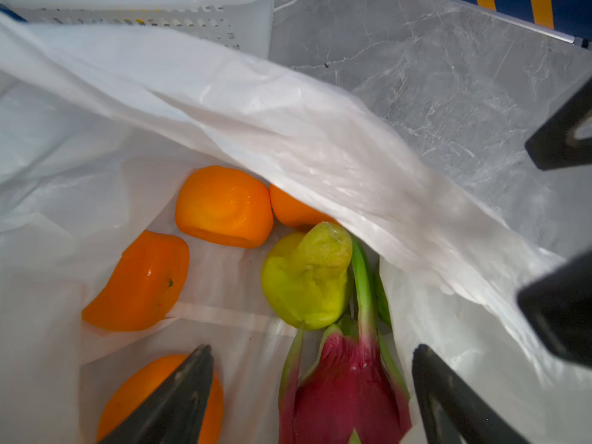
<question>In the camera's view, which way would the dragon fruit at pixel (347, 403) need to slide to line up with the orange at pixel (140, 293): left or right?</question>
<answer>left</answer>
<question>If you cut out the orange at pixel (140, 293) and the dragon fruit at pixel (347, 403) and pasted them in a row keeping their left-to-right order, which would be leftmost, the orange at pixel (140, 293) or the dragon fruit at pixel (347, 403)?</question>
<answer>the orange</answer>
<question>If the photo were rotated 90 degrees clockwise, which would be further left: the orange at pixel (140, 293) or the dragon fruit at pixel (347, 403)?</question>
<answer>the dragon fruit</answer>
